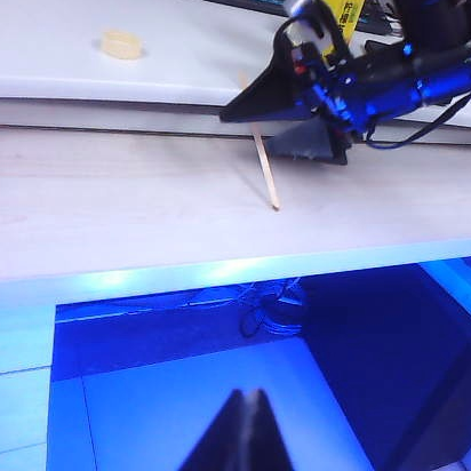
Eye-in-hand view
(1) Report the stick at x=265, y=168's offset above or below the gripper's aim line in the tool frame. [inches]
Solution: down by 4.9 in
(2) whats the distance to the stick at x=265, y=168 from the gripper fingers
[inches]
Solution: 15.0 in
